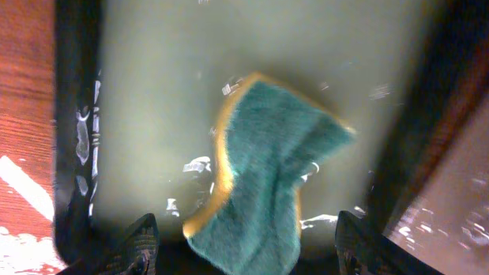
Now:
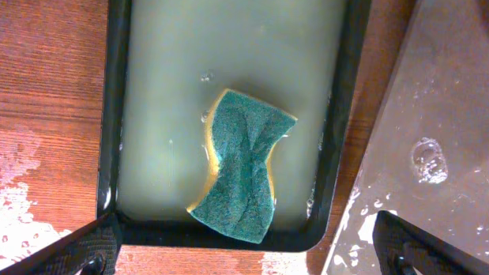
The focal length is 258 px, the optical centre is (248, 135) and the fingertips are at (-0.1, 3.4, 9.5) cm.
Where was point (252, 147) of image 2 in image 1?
[281, 163]
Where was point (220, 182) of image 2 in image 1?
[233, 205]
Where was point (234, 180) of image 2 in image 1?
[251, 207]
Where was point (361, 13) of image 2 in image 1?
out of view
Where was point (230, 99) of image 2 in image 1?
[259, 94]
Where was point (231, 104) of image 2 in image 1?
[261, 102]
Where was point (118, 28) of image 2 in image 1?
out of view
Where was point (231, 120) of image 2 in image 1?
[258, 126]
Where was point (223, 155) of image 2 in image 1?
[240, 171]
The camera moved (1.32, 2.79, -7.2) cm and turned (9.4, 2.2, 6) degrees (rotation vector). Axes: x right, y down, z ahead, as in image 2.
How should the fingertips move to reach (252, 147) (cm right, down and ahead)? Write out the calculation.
In image 1: (281, 163)
Lens distortion: small
Corrected for the turn = (281, 163) rotated by (-9.4, -2.2, -6) degrees = (277, 203)
Disparity in y = 203 − 147 = 56 px
Pixels from centre = 203 − 135 = 68 px
Depth = (focal length × move down − pixels from centre × move ahead) / disparity = (258 × 2.79 − 68 × (-7.2)) / 56 = (719.82 − (-489.6)) / 56 = 1209.42 / 56 = 21.6 cm
Right of the camera = (x − centre x) × depth / focal length = (252 − 248) × 21.6 / 258 = 0.3 cm
Down from the camera = (y − centre y) × depth / focal length = (147 − 135) × 21.6 / 258 = 1.0 cm
Offset = (right, down, depth) − fingertips = (0.3, 1.0, 21.6) − (-0.1, 3.4, 9.5) = (0.4, -2.4, 12.1) cm
Would the fingertips close on that exact spot? no
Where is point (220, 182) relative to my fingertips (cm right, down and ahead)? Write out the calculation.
In image 1: (233, 205)
Lens distortion: small
Corrected for the turn = (233, 205) rotated by (-9.4, -2.2, -6) degrees = (232, 255)
Disparity in y = 255 − 182 = 73 px
Pixels from centre = 255 − 135 = 120 px
Depth = (focal length × move down − pixels from centre × move ahead) / disparity = (258 × 2.79 − 120 × (-7.2)) / 73 = (719.82 − (-864)) / 73 = 1583.82 / 73 = 21.7 cm
Right of the camera = (x − centre x) × depth / focal length = (220 − 248) × 21.7 / 258 = -2.4 cm
Down from the camera = (y − centre y) × depth / focal length = (182 − 135) × 21.7 / 258 = 4.0 cm
Offset = (right, down, depth) − fingertips = (-2.4, 4.0, 21.7) − (-0.1, 3.4, 9.5) = (-2.3, 0.6, 12.2) cm
Would the fingertips close on that exact spot? no
